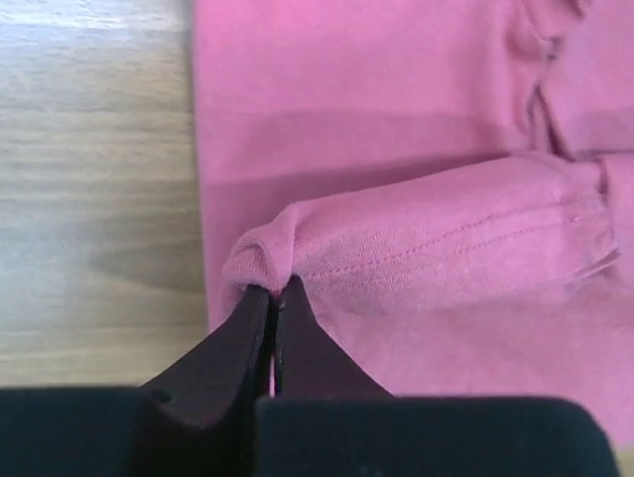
The 3D distance between pixel [216, 338] and pixel [93, 364] comes to 12.9 centimetres.
Pixel [142, 374] is at a depth of 21.6 centimetres.
The camera is separated from pixel [64, 112] by 18.4 centimetres.
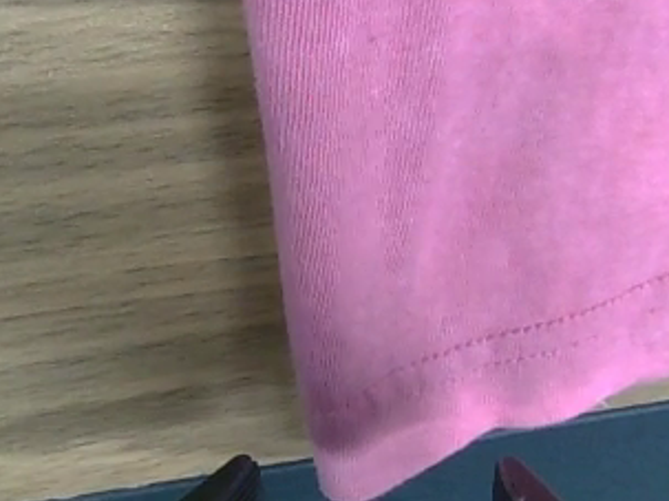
The 3D distance between pixel [632, 144] and pixel [617, 179] comes to 0.6 centimetres.
Pixel [85, 407] is at a depth of 15.2 centimetres.
The camera is separated from pixel [82, 91] by 12.2 centimetres.
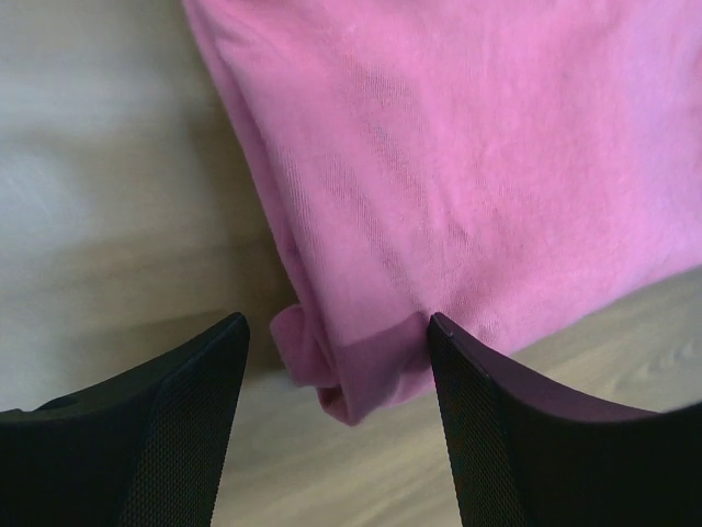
The 3D distance between pixel [63, 435] and pixel [553, 282] comes to 17.8 centimetres.
Pixel [681, 38] is at a depth of 21.6 centimetres.
The camera is separated from pixel [63, 435] by 5.6 centimetres.
